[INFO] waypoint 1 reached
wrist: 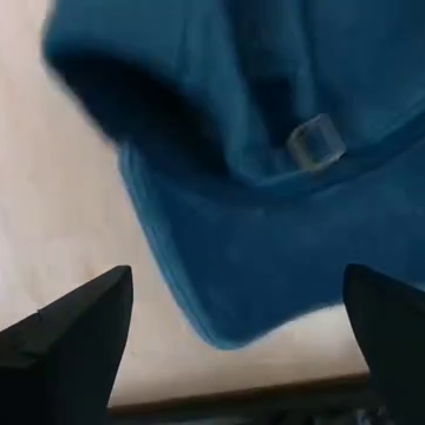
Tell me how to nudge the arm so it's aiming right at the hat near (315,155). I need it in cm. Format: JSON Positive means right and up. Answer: {"right_cm": 4.5, "up_cm": 1.9}
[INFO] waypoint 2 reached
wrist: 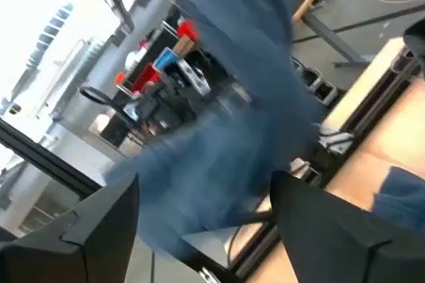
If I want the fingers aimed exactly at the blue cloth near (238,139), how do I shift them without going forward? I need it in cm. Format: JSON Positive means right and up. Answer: {"right_cm": 1.3, "up_cm": 1.5}
